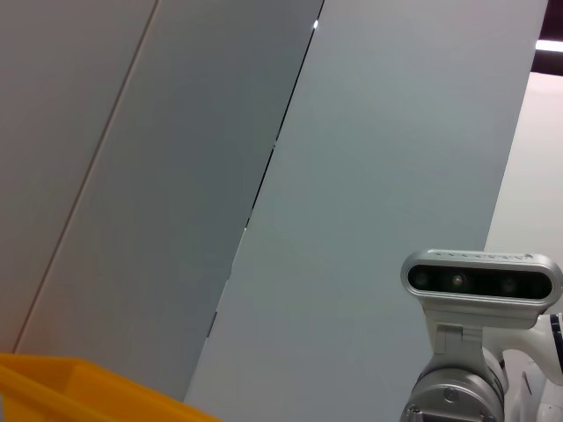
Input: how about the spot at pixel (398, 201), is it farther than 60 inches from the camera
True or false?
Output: false
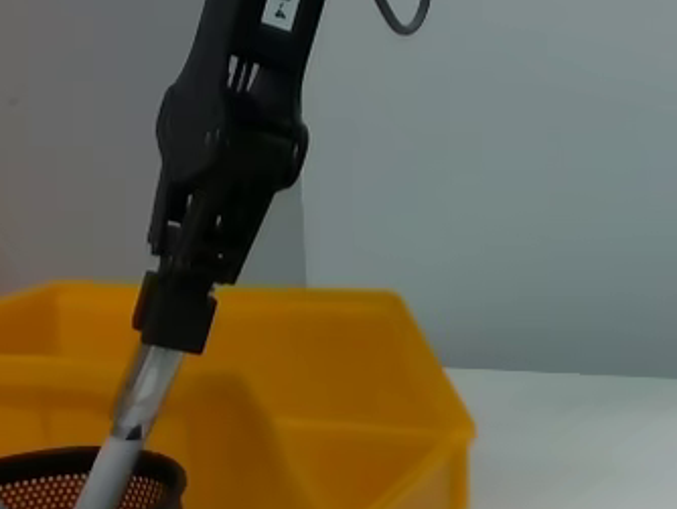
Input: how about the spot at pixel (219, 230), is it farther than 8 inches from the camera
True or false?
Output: true
